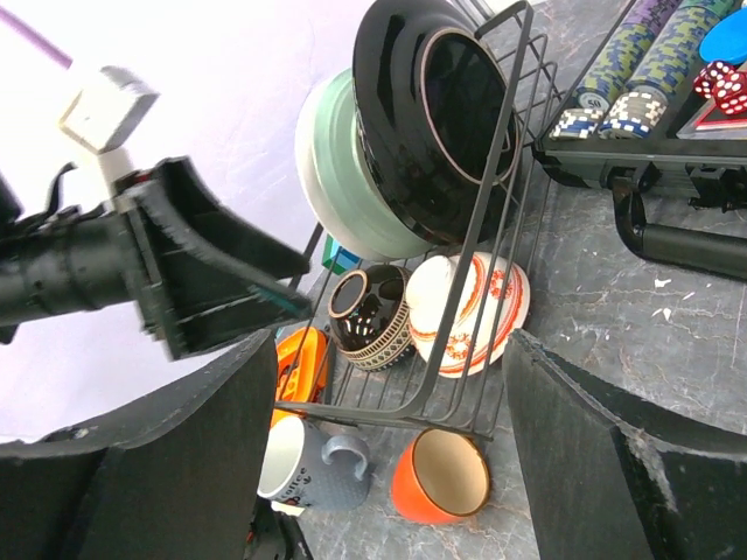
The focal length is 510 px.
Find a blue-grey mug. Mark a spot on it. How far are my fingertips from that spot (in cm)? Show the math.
Where the fingertips would meet: at (390, 338), depth ≈ 15.0 cm
Blue-grey mug: at (313, 471), depth ≈ 40.6 cm
Ahead = object depth - fingertip depth = 40.6 - 15.0 = 25.6 cm
Right of the fingertips ≈ -6.5 cm
Down from the fingertips ≈ 13.7 cm
Straight-line distance = √(ahead² + right² + down²) = √(25.6² + (-6.5)² + 13.7²) = 29.8 cm
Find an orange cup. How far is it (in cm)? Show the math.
Position in the image: (440, 484)
Opposite edges: (393, 476), (489, 476)
Apparent size = 489 - 393 = 96 px
Actual size ≈ 6.9 cm
Depth = focal length × actual size / apparent size = 510 × 6.9 / 96 = 36.7 cm
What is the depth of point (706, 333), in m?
0.308
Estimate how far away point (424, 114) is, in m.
0.379
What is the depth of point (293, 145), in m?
0.780
